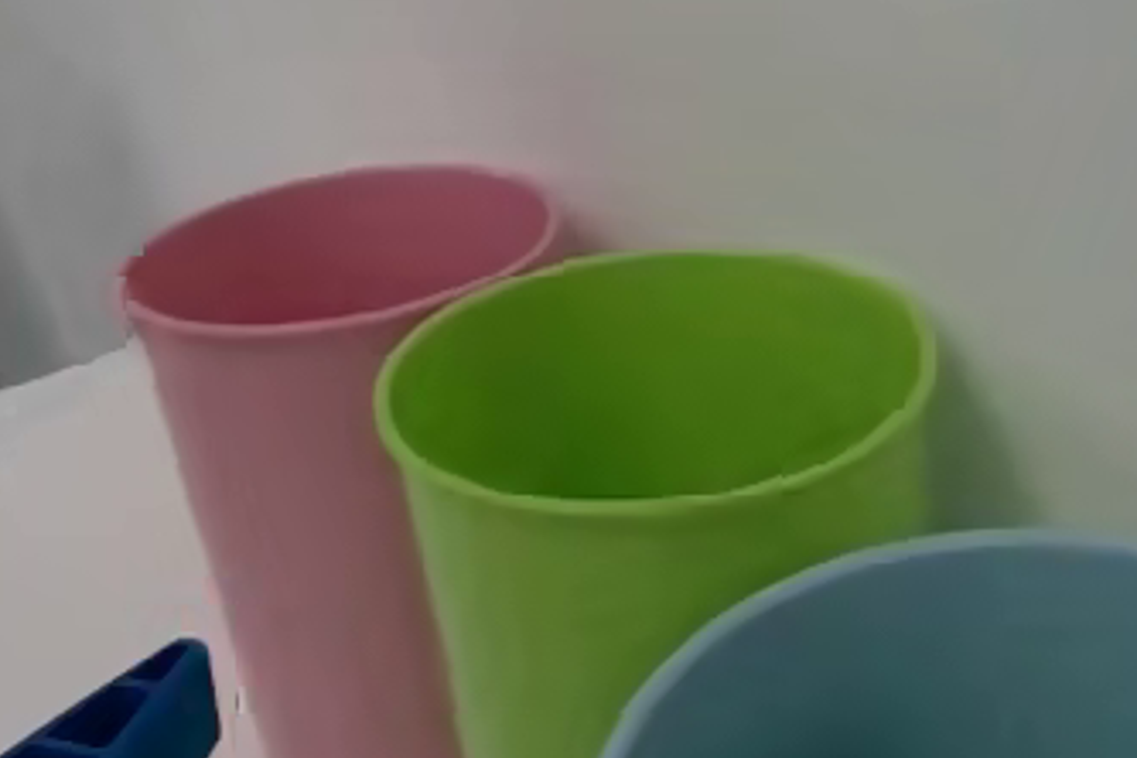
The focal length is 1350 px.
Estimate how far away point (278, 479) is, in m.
0.462
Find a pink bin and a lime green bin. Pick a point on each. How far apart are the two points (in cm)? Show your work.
Pink bin: at (264, 349), depth ≈ 43.6 cm
Lime green bin: at (752, 438), depth ≈ 47.9 cm
Offset in the image plane ≈ 16.3 cm
Depth offset = 47.9 − 43.6 = 4.3 cm
Distance = √(offset in the image plane² + depth offset²) = √(16.3² + 4.3²) = 16.9 cm
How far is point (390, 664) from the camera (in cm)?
49.3
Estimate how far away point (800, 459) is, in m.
0.470
